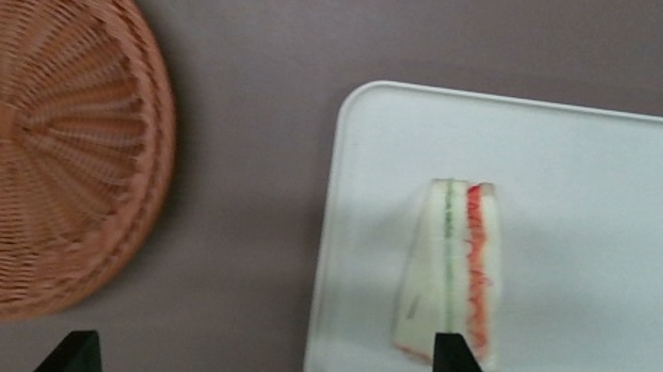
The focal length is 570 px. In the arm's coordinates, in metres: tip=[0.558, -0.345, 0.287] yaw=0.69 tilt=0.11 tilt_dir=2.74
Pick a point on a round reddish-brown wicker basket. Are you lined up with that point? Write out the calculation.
Round reddish-brown wicker basket: at (10, 103)
Spot straight below the gripper: (314, 198)
Offset right in the picture ≈ -0.235 m
Offset up in the picture ≈ 0.078 m
Picture right, in the arm's axes = (cos(yaw), sin(yaw)) = (cos(0.69), sin(0.69)) = (0.771, 0.637)
Picture up, in the arm's axes = (-sin(yaw), cos(yaw)) = (-0.637, 0.771)
Move = offset right × picture right + offset up × picture up = -0.235 × (0.771, 0.637) + 0.078 × (-0.637, 0.771) = (-0.231, -0.090) m
New position = tip + move = (0.558, -0.345) + (-0.231, -0.090) = (0.327, -0.435) m
Distance to move = √((-0.231)² + (-0.090)²) = 0.248 m
Lined up (within 0.02 m)? 0.248 ≥ 0.02, so no
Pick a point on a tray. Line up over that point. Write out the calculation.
Tray: at (637, 317)
Spot straight below the gripper: (314, 198)
Offset right in the picture ≈ 0.254 m
Offset up in the picture ≈ -0.099 m
Picture right, in the arm's axes = (cos(yaw), sin(yaw)) = (cos(0.69), sin(0.69)) = (0.771, 0.637)
Picture up, in the arm's axes = (-sin(yaw), cos(yaw)) = (-0.637, 0.771)
Move = offset right × picture right + offset up × picture up = 0.254 × (0.771, 0.637) + (-0.099) × (-0.637, 0.771) = (0.259, 0.085) m
New position = tip + move = (0.558, -0.345) + (0.259, 0.085) = (0.817, -0.260) m
Distance to move = √(0.259² + 0.085²) = 0.273 m
Already lined up (within 0.02 m)? 0.273 ≥ 0.02, so no
